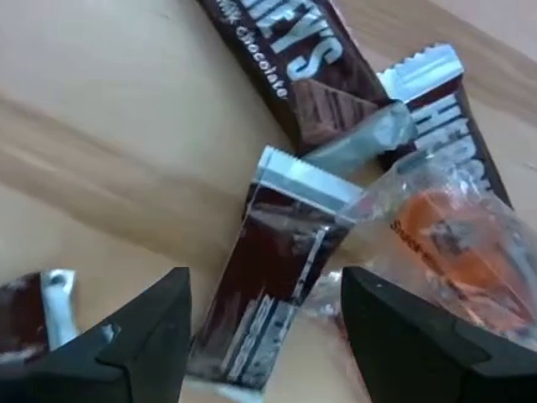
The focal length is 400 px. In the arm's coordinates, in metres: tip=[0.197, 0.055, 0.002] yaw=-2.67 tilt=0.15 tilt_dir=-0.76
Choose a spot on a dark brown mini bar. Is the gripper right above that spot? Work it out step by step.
Dark brown mini bar: pixel (271, 278)
Where the gripper would land: (277, 284)
Gap right in the image ≈ -0.001 m
Gap up in the image ≈ 0.002 m
Image right, in the arm's axes = (cos(yaw), sin(yaw)) = (cos(-2.67), sin(-2.67)) = (-0.891, -0.454)
Image up, in the arm's axes = (-sin(yaw), cos(yaw)) = (0.454, -0.891)
Move = gap right · image right + gap up · image up = -0.001 · (-0.891, -0.454) + 0.002 · (0.454, -0.891) = (0.002, -0.001) m
Goal = tip + move = (0.197, 0.055) + (0.002, -0.001) = (0.199, 0.054) m
Length of the move = √(0.002² + (-0.001)²) = 0.002 m
Lined up (within 0.02 m)? 0.002 < 0.02, so yes
